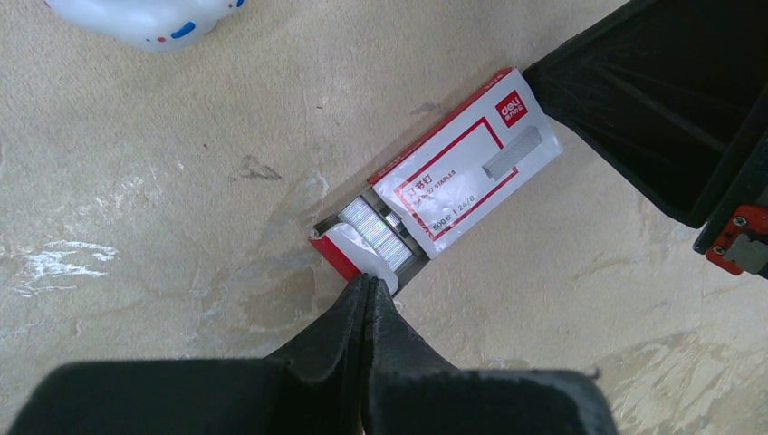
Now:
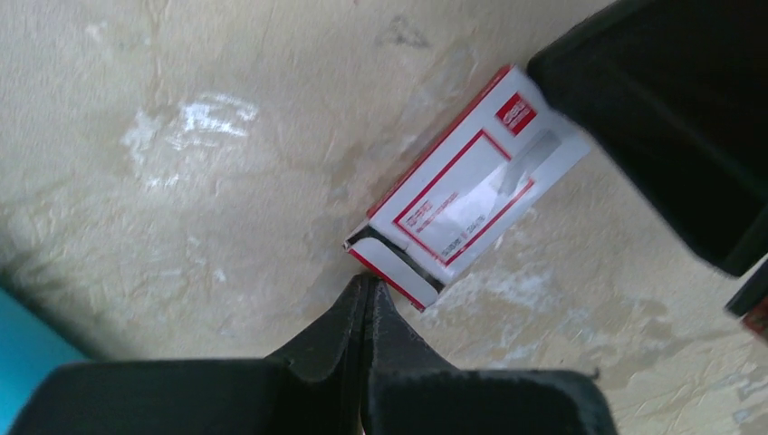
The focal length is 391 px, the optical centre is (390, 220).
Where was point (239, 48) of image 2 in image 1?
[90, 196]
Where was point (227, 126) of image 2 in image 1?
[85, 268]
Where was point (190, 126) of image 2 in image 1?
[42, 273]
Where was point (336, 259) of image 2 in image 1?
hidden
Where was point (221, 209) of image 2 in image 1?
[86, 346]
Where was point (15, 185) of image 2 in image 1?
out of view
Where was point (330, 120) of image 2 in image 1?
[193, 251]
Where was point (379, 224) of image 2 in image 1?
moved
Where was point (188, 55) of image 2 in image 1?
[33, 208]
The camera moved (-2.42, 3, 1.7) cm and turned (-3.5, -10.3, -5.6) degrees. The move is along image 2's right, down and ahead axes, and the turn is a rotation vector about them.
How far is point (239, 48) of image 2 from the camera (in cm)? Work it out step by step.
Same point in image 1: (90, 196)
Lens distortion: small
With the camera's turn undone = (90, 196) rotated by (3.5, 10.3, 5.6) degrees = (192, 153)
Disparity in y = 153 - 48 = 105 px
Pixels from centre = 153 - 220 = -67 px
Depth = (focal length * move down - pixels from centre * move ahead) / disparity = (391 * 3 - (-67) * 1.7) / 105 = (1173 - (-113.9)) / 105 = 1286.9 / 105 = 12.3 cm
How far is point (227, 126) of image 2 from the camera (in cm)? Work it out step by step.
Same point in image 1: (85, 268)
Lens distortion: small
With the camera's turn undone = (85, 268) rotated by (3.5, 10.3, 5.6) degrees = (184, 217)
Disparity in y = 217 - 126 = 91 px
Pixels from centre = 217 - 220 = -3 px
Depth = (focal length * move down - pixels from centre * move ahead) / disparity = (391 * 3 - (-3) * 1.7) / 91 = (1173 - (-5.1)) / 91 = 1178.1 / 91 = 12.9 cm
